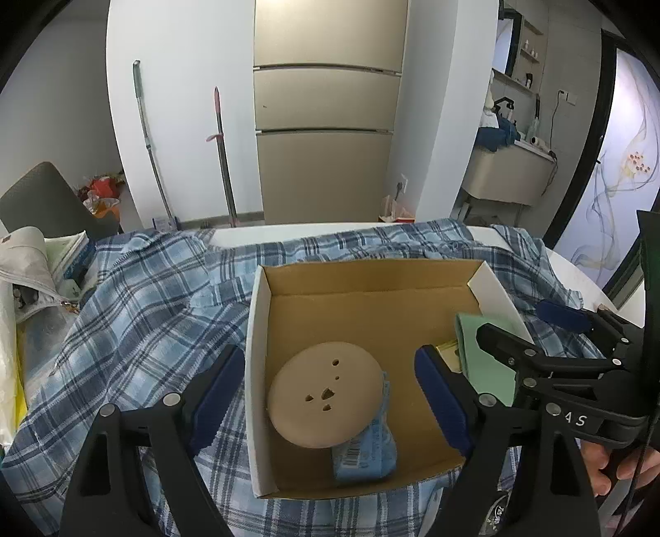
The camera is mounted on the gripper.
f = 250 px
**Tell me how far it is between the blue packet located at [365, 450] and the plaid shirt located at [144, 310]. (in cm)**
Straight line: 21.8 cm.

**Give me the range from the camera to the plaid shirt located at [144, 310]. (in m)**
That's 0.190 m.

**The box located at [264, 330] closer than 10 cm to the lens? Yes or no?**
No.

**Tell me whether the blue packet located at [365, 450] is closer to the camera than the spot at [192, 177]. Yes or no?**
Yes.

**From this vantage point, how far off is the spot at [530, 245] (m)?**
0.329 m.

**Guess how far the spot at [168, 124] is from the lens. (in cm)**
98.9 cm from the camera.

